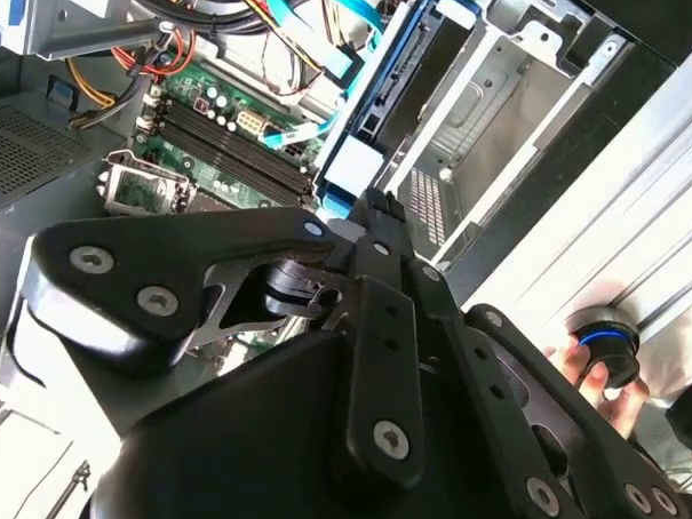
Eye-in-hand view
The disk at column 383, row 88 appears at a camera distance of 20.9 centimetres.
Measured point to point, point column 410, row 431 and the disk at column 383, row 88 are 17.6 centimetres apart.
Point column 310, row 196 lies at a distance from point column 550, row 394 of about 29.1 centimetres.
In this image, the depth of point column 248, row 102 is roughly 35.3 centimetres.
